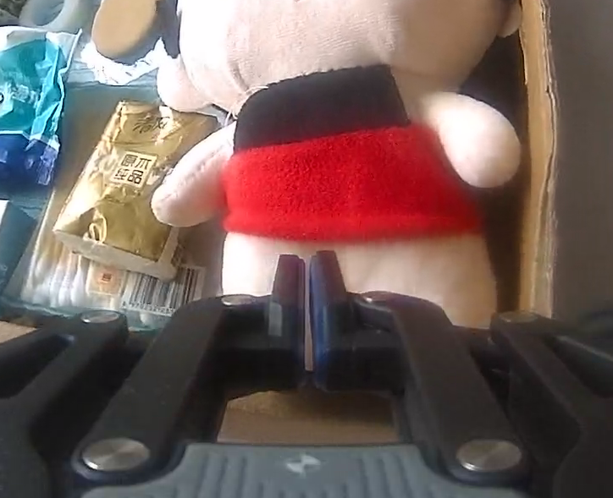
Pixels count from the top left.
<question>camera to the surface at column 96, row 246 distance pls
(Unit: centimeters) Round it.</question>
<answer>The depth is 24 cm.</answer>
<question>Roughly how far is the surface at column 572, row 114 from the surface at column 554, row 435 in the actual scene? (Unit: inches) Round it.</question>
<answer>approx 10 in</answer>
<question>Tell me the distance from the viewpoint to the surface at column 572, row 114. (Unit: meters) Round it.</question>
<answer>Its depth is about 0.29 m.</answer>
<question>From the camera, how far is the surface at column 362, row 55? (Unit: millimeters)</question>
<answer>I'd estimate 197 mm.</answer>
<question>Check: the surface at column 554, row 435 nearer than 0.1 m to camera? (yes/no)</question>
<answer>Yes.</answer>
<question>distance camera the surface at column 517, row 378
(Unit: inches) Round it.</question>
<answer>3 in.</answer>
